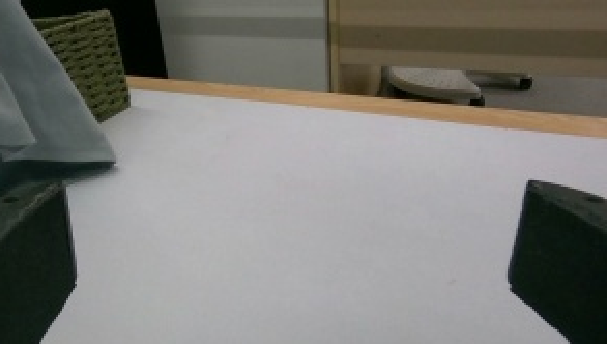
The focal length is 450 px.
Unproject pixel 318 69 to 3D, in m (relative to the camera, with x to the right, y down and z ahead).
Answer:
(0.047, -0.370, 1.635)

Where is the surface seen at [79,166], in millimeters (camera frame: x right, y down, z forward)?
(-220, -5, 420)

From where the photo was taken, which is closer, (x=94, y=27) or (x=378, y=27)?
(x=94, y=27)

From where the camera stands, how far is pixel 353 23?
1.504 metres

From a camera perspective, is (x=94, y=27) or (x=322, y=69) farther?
(x=322, y=69)

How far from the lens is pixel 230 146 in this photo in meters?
0.440

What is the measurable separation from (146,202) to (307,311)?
0.577 ft

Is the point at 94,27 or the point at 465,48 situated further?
the point at 465,48

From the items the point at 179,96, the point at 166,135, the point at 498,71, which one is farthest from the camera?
the point at 498,71

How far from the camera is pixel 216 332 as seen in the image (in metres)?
0.242

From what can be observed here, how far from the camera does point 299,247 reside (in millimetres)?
301

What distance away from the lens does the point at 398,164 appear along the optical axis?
391 mm

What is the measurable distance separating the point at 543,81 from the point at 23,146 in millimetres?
2173

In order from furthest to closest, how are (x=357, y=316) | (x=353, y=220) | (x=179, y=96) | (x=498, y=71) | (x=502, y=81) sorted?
(x=502, y=81) → (x=498, y=71) → (x=179, y=96) → (x=353, y=220) → (x=357, y=316)

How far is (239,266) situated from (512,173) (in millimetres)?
227

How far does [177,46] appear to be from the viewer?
1788 millimetres

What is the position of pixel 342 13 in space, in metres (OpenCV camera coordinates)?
(0.125, -0.521, 1.496)

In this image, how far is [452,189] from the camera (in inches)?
13.94

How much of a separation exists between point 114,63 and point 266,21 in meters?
1.172

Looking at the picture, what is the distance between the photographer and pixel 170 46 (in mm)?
1798

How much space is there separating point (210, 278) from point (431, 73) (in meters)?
1.853

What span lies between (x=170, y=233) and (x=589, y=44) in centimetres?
133.9

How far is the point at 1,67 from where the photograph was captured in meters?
0.345
